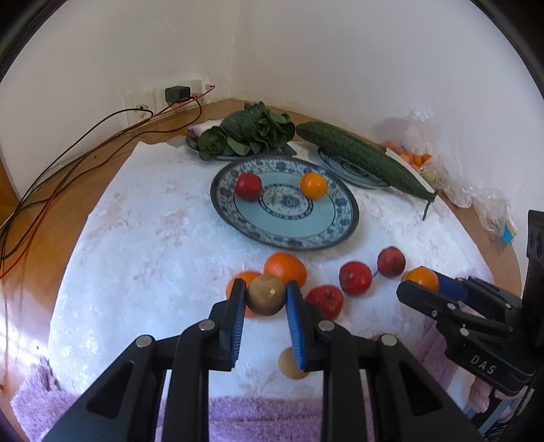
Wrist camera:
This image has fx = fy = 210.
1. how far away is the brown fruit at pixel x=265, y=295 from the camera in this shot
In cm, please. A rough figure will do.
~11 cm
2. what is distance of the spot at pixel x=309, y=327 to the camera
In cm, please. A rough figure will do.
~8 cm
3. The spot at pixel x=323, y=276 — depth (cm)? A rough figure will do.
~19 cm
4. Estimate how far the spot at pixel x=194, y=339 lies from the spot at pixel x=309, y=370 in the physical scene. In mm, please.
~45 mm
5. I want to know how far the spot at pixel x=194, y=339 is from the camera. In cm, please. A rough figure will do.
~7 cm
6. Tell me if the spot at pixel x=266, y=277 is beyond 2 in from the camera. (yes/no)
yes
